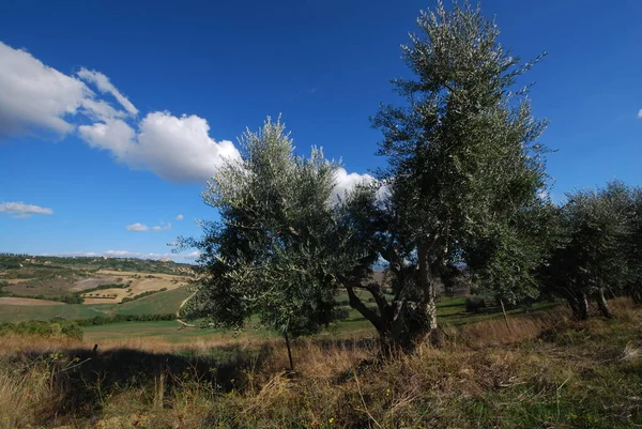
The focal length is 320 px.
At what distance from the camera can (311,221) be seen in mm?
10711

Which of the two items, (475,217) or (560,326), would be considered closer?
(475,217)

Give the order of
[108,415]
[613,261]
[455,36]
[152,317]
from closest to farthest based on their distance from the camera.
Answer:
[108,415], [455,36], [613,261], [152,317]

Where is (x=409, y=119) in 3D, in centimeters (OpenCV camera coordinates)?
(283, -305, 1015)

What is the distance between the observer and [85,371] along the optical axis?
47.0 feet

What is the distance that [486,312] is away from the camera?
4228cm

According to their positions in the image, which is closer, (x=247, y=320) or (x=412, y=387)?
(x=412, y=387)

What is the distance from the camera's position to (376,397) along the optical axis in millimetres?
5730

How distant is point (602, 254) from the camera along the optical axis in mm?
16844

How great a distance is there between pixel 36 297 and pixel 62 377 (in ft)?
217

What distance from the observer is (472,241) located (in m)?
10.1

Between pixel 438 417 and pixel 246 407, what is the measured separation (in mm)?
3375

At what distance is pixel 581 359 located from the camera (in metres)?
8.46

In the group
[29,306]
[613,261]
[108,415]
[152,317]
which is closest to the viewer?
[108,415]

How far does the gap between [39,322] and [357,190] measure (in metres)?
30.0

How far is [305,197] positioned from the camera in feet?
36.7

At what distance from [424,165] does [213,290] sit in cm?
869

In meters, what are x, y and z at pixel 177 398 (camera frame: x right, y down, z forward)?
(-3.21, 4.10, 7.06)

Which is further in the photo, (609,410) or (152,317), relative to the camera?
(152,317)

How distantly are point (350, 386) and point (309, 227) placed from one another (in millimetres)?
4770

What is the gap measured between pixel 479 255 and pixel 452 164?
3.70m

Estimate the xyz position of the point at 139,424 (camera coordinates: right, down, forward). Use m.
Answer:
(-3.64, 4.21, 6.36)

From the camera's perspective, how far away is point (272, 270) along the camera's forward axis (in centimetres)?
947
